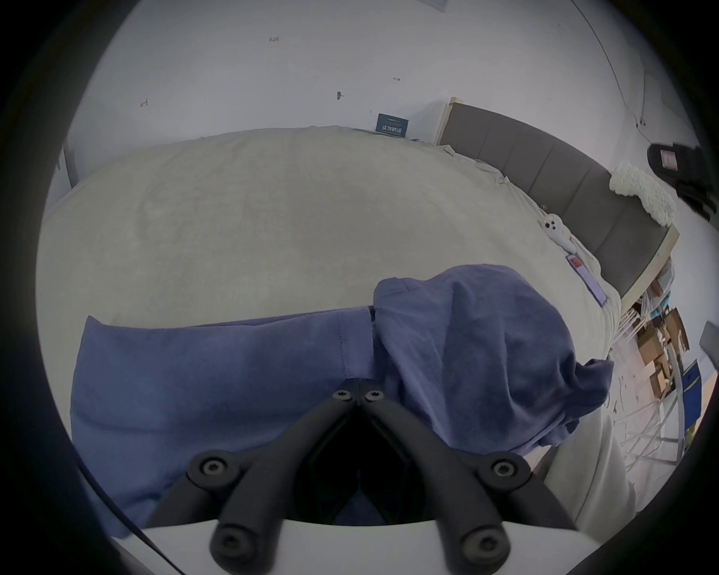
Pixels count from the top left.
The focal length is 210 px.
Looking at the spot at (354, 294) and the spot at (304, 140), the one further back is the spot at (304, 140).
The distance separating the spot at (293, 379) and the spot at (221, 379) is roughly 45 millimeters.
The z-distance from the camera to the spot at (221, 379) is 101 millimeters.
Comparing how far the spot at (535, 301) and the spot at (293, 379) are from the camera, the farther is the spot at (535, 301).
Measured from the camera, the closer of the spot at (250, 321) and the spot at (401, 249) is the spot at (250, 321).
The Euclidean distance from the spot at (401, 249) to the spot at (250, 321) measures 169 millimeters.
